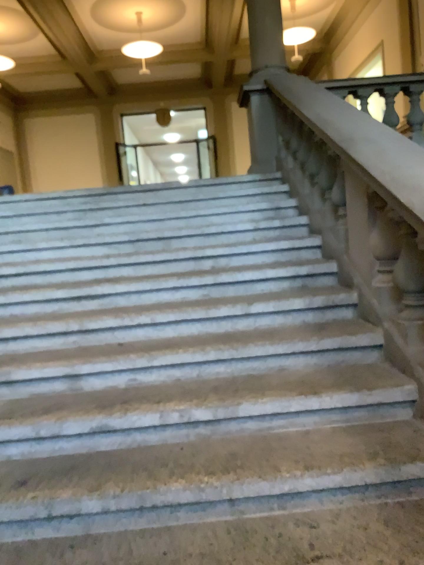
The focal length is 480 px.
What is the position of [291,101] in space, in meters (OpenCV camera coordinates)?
(0.62, -1.34, 3.64)

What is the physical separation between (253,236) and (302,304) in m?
0.94

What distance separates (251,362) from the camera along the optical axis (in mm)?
2244

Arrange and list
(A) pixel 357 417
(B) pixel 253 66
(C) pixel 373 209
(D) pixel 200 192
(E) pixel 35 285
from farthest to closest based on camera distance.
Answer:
(B) pixel 253 66
(D) pixel 200 192
(E) pixel 35 285
(C) pixel 373 209
(A) pixel 357 417

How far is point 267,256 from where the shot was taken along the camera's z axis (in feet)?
10.5

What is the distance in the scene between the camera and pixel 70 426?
1.93 m

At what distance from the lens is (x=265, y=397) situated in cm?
197

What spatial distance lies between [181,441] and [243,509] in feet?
1.25

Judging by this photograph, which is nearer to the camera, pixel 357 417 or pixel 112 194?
pixel 357 417

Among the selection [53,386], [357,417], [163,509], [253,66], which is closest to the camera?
[163,509]

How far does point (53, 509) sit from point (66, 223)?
2.63m

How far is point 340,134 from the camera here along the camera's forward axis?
2.61 metres

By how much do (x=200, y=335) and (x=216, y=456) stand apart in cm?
77

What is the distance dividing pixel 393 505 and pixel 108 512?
0.98m

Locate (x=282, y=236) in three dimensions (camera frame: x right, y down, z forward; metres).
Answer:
(0.52, -0.29, 3.45)

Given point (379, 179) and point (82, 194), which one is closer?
point (379, 179)

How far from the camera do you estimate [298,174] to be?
4.05m

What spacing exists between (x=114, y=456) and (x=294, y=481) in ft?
2.27

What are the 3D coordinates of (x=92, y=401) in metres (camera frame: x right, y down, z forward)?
(-0.51, 0.55, 2.07)

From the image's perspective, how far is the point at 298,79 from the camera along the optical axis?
414 cm

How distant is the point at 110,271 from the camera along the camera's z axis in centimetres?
311

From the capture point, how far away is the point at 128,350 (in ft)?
7.84

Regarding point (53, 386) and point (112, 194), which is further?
point (112, 194)
